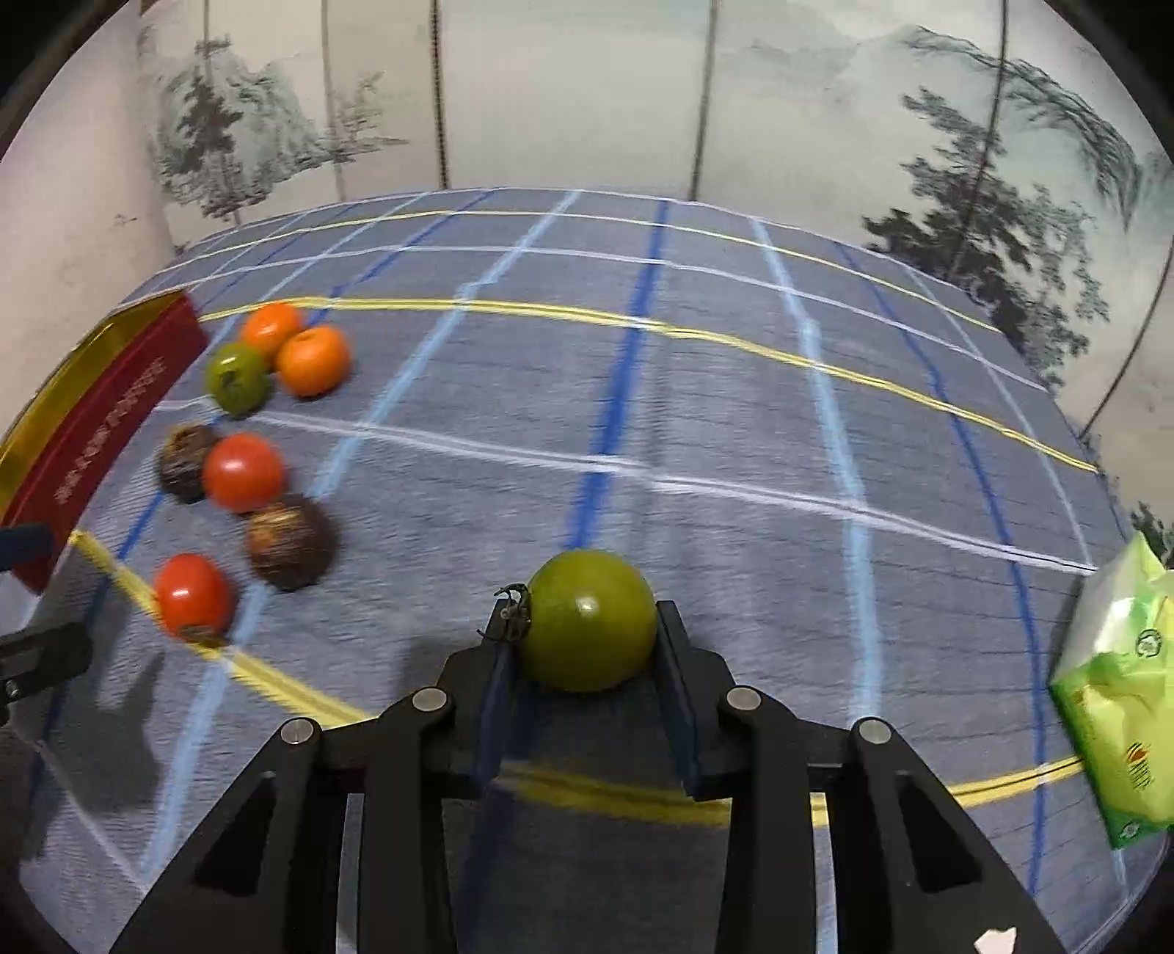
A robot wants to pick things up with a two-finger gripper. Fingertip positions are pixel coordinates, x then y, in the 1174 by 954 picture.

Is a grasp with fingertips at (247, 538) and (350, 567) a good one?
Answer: Yes

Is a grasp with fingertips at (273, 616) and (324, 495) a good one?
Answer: Yes

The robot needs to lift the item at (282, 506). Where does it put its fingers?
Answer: [[266, 633], [321, 482]]

